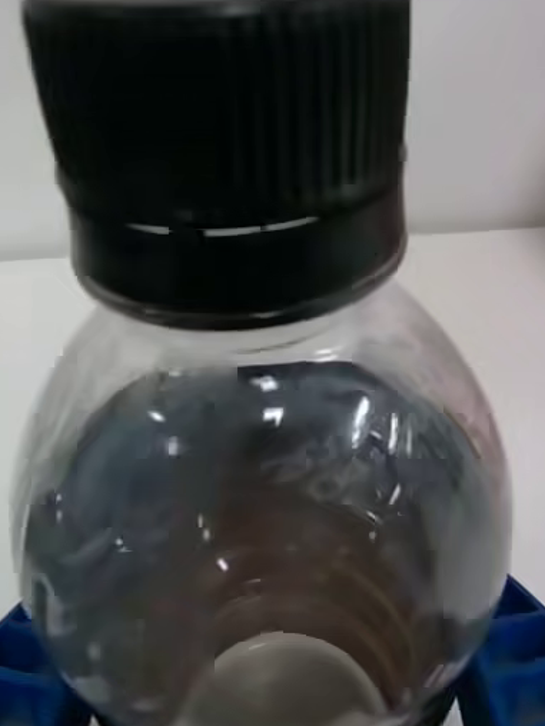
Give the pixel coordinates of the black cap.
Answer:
(219, 125)

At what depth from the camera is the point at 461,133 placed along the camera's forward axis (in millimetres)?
348

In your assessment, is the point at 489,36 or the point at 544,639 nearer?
the point at 544,639

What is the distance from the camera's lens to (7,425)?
0.893 ft

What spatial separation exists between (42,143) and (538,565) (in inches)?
13.85

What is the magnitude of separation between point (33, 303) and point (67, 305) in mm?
23

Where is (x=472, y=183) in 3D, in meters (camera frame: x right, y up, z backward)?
(0.132, 0.118, -0.369)

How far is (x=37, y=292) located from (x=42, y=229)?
0.050 metres

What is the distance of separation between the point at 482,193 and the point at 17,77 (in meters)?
0.295

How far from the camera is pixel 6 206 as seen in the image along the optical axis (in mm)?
374

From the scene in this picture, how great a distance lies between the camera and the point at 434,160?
359mm

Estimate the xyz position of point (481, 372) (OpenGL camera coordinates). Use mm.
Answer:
(105, -5, -281)

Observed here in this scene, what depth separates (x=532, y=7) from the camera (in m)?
0.305

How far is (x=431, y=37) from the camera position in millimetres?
314

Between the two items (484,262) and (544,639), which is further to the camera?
(484,262)

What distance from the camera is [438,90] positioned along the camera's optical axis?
33.2 centimetres

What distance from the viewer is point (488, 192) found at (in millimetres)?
374
